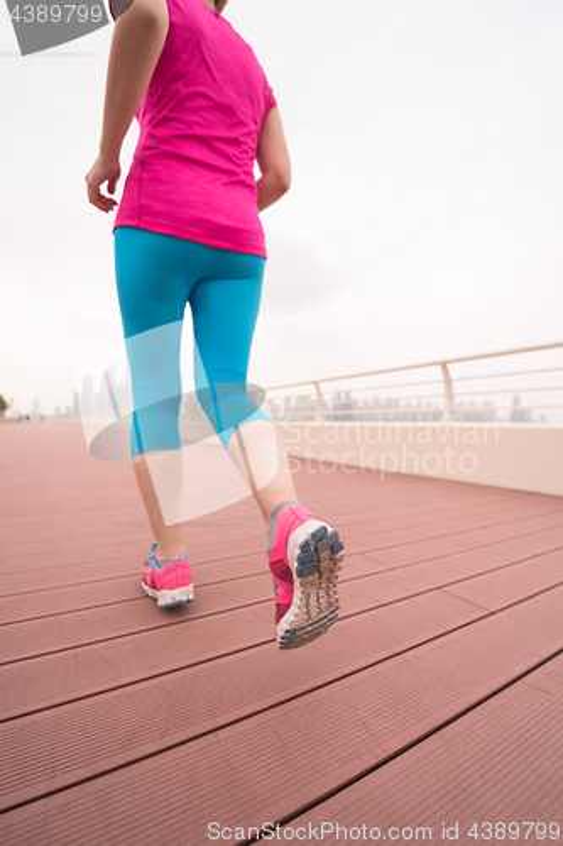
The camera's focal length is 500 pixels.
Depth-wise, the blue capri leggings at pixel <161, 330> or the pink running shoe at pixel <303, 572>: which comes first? The pink running shoe is closer to the camera.
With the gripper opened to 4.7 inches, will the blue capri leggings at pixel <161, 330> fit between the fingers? No.
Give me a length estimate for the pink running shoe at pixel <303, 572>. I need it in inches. I'd put the pink running shoe at pixel <303, 572> at 9.4 inches.
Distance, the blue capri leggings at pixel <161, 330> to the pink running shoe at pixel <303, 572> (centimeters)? Best guess: 61.3 centimeters.
